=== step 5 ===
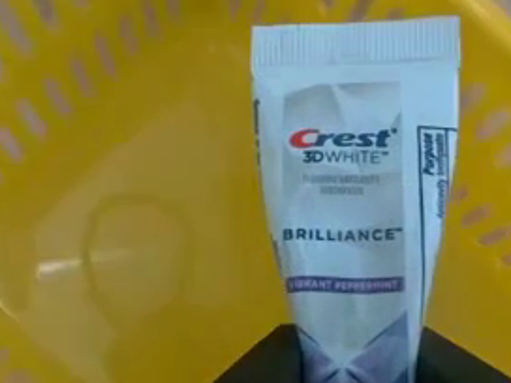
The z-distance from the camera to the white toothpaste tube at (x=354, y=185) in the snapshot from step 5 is 0.106 m.
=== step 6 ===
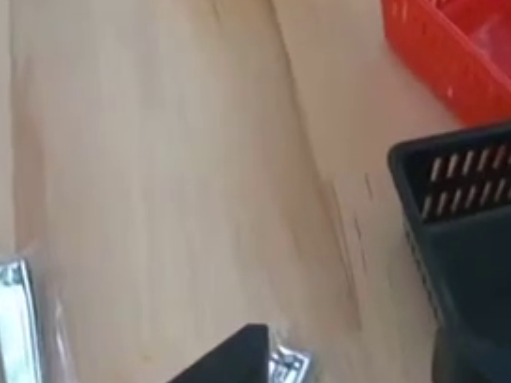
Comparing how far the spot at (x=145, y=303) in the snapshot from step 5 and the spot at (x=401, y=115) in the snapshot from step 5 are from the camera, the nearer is the spot at (x=401, y=115) in the snapshot from step 5.
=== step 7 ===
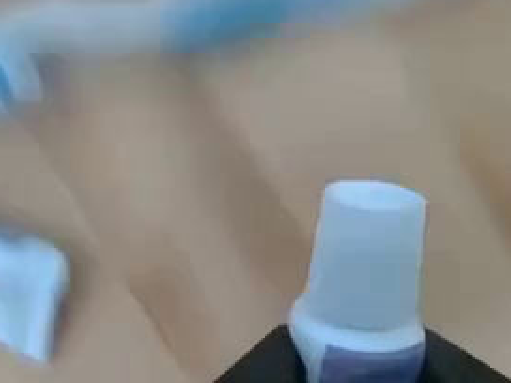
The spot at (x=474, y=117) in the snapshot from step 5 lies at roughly 0.120 m from the camera.
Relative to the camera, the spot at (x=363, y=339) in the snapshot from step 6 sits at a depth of 0.246 m.
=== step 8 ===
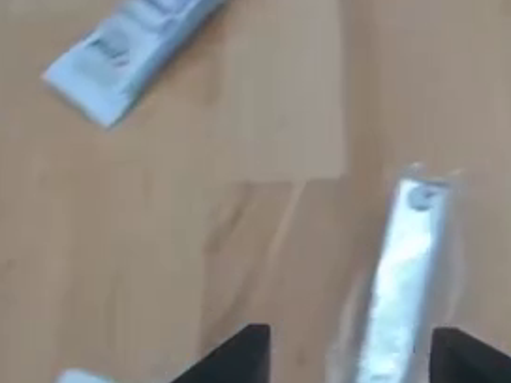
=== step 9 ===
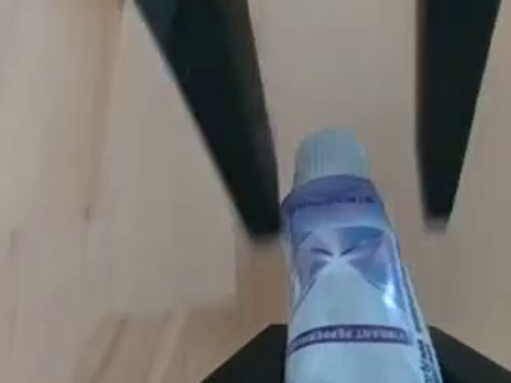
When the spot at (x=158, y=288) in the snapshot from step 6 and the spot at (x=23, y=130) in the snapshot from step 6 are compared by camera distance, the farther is the spot at (x=23, y=130) in the snapshot from step 6.
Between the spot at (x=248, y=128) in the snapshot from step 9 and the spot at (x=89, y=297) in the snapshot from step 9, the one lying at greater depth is the spot at (x=89, y=297) in the snapshot from step 9.
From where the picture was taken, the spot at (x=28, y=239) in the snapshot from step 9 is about 0.200 m away.
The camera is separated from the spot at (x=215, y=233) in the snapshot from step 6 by 0.272 m.
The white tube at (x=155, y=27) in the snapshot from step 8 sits 0.235 m from the camera.
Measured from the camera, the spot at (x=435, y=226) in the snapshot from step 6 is 0.264 m away.
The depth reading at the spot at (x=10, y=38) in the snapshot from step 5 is 0.119 m.
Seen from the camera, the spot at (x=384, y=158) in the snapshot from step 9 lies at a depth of 0.189 m.
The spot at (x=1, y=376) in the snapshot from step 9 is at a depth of 0.175 m.
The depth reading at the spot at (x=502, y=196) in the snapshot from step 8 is 0.194 m.
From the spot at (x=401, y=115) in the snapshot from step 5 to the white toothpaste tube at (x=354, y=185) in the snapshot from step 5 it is 0.014 m.
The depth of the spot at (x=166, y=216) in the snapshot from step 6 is 0.277 m.
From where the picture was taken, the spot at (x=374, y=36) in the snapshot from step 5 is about 0.105 m away.
